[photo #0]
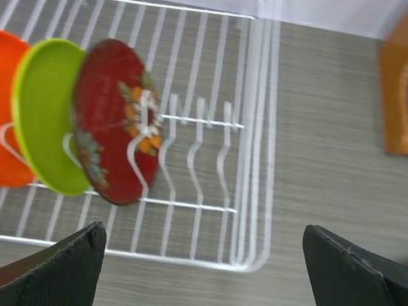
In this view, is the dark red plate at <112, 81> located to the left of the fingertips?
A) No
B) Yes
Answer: B) Yes
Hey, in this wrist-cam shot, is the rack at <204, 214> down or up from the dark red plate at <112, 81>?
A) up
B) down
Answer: B) down
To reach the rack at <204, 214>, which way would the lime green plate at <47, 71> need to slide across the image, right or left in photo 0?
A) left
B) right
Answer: B) right
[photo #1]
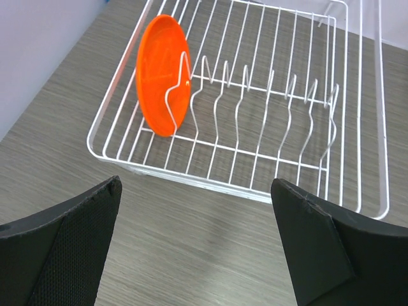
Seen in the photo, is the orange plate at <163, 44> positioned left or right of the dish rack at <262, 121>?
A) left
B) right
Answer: A) left
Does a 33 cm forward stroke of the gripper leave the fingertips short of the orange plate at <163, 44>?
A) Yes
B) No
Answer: B) No
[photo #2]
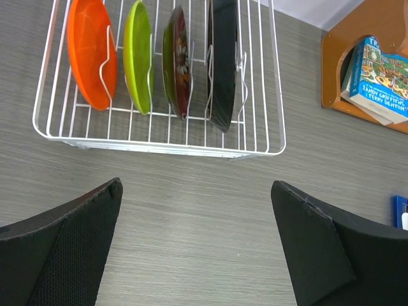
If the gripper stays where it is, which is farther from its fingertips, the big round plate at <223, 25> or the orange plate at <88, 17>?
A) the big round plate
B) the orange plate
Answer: B) the orange plate
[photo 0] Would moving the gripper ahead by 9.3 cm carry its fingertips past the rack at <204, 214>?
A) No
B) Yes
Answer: A) No
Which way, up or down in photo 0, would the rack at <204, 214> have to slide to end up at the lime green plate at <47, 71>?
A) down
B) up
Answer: B) up
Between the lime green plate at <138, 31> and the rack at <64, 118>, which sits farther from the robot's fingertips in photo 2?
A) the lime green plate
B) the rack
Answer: B) the rack
